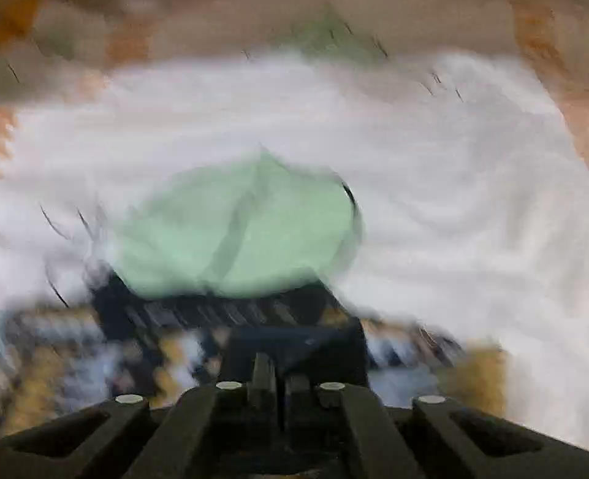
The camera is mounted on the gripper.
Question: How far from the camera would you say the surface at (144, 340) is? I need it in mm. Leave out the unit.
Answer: 311

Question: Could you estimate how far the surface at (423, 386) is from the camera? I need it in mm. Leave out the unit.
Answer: 245

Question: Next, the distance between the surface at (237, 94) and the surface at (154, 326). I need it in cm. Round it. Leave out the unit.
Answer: 35

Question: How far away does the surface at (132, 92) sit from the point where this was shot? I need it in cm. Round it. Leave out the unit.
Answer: 58

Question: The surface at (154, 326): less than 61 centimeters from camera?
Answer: yes

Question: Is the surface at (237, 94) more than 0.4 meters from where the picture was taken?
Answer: yes

